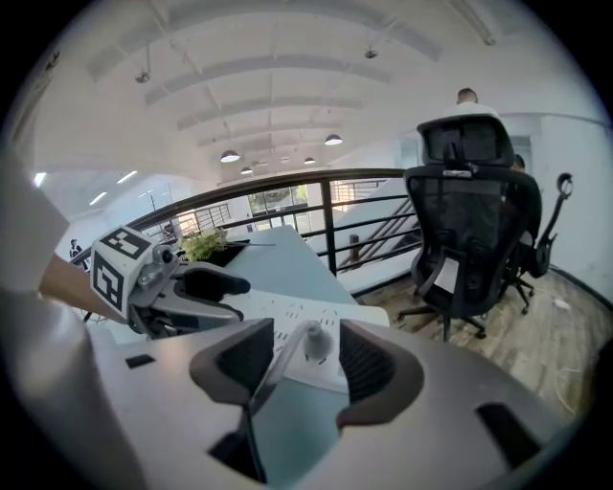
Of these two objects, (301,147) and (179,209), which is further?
(301,147)

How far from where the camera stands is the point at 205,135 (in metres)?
3.440

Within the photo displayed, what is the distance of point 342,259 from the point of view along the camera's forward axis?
2.803m

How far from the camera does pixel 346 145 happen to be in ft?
16.553

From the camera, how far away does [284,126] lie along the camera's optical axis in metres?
4.205

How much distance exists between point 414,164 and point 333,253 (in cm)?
490.6

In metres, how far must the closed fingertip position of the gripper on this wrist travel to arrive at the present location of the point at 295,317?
0.061

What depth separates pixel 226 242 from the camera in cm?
49.0

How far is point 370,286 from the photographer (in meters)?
1.192

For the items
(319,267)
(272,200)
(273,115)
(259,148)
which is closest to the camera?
(319,267)

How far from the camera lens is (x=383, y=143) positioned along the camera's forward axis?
11.255 feet

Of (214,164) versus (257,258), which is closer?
(257,258)

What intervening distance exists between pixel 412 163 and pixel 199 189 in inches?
298.49

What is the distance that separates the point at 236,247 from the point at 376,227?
2905 mm

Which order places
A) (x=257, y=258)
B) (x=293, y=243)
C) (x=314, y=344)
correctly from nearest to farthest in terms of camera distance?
(x=314, y=344) < (x=257, y=258) < (x=293, y=243)

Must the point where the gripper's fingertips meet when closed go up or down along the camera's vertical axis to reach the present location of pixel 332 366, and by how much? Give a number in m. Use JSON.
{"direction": "down", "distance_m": 0.051}

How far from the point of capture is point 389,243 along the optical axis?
9.685ft

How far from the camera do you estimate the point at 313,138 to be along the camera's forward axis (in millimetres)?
5021

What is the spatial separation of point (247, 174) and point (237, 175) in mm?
479

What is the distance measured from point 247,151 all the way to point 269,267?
6.536 meters

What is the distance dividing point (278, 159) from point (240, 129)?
2016 mm

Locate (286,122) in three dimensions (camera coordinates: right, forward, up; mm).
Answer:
(-746, 4030, 4224)

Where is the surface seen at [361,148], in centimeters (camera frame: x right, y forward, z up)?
(184.2, 433.4, 337.7)

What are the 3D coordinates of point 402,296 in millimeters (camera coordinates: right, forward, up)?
(821, 1097, -444)

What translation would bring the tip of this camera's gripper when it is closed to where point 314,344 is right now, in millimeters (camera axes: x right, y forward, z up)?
(13, 16, -41)

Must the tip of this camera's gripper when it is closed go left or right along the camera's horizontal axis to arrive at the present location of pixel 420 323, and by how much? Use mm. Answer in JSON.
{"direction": "right", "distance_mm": 820}
